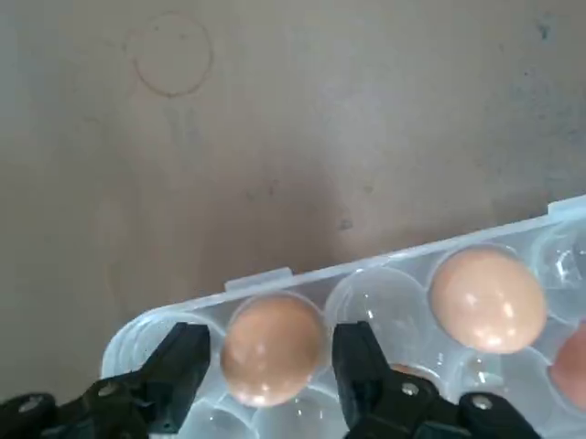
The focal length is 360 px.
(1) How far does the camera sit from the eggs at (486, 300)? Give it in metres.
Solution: 0.139
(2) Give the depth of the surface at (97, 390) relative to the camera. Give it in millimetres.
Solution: 95
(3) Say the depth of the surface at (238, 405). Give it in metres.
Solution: 0.176
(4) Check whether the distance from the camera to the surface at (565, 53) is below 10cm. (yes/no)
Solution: no
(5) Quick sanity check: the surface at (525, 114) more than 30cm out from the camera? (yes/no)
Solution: no
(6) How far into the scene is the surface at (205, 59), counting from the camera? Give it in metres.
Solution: 0.184
